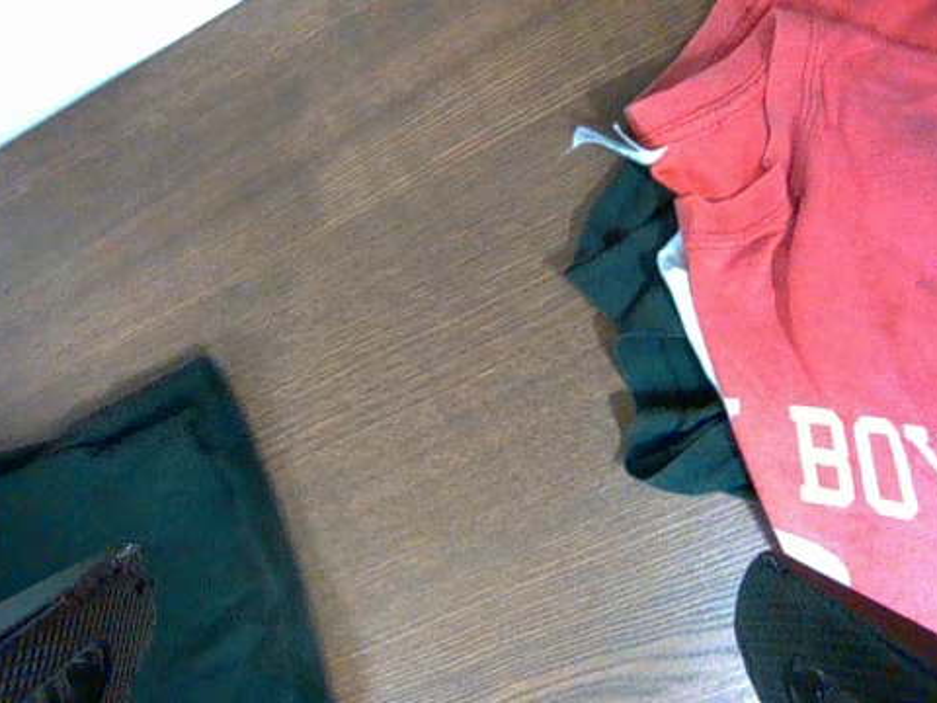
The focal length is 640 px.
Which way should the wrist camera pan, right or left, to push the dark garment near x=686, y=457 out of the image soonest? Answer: left
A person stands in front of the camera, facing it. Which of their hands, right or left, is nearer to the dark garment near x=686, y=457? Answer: left
